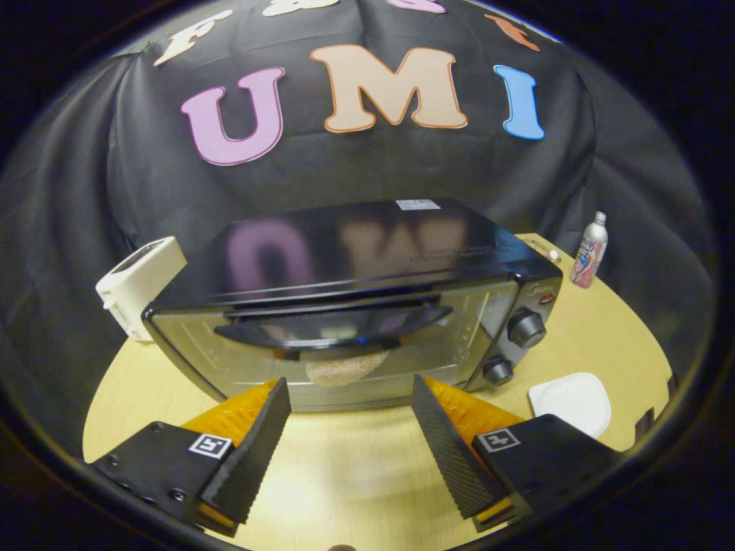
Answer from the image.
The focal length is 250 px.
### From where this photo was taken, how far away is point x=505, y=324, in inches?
6.8 in

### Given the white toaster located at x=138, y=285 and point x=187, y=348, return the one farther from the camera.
The white toaster located at x=138, y=285

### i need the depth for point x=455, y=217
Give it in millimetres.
243 mm

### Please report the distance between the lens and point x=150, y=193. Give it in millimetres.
487 mm

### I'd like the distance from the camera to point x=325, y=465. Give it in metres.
0.176 m

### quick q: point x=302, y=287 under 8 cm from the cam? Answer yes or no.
No

